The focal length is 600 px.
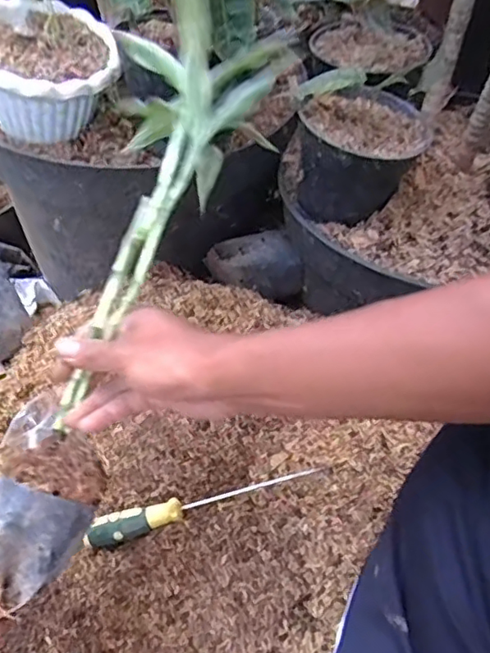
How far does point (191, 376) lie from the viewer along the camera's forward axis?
0.379 m

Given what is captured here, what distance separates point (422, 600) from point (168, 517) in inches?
9.82

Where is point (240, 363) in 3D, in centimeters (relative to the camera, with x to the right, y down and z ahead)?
(-0.3, 2.4, 37.1)

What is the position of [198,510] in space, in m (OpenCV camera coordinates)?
(-0.044, 0.173, 0.542)

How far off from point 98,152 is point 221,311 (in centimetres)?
19.9

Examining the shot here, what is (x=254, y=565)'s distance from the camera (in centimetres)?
50.3

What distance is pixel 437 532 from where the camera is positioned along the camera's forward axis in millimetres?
386

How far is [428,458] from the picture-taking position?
41.5 centimetres

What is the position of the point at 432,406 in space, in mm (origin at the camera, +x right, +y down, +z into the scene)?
(107, 46, 340)

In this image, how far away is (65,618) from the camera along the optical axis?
51.5 cm

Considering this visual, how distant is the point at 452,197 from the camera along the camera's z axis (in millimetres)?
617

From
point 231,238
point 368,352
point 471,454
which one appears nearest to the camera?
point 368,352

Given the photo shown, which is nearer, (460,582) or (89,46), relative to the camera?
(460,582)

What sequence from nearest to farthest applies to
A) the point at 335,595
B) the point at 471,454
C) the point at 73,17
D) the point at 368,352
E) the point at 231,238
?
1. the point at 368,352
2. the point at 471,454
3. the point at 335,595
4. the point at 73,17
5. the point at 231,238

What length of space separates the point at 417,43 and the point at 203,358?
49.2 cm

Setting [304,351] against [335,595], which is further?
[335,595]

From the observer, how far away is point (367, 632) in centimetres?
40.0

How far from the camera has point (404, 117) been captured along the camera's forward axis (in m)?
0.606

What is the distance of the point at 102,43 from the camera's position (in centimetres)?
61.0

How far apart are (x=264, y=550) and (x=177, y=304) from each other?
0.282 metres

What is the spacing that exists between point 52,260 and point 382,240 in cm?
39.6

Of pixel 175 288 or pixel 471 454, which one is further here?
pixel 175 288

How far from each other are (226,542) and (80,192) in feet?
1.193
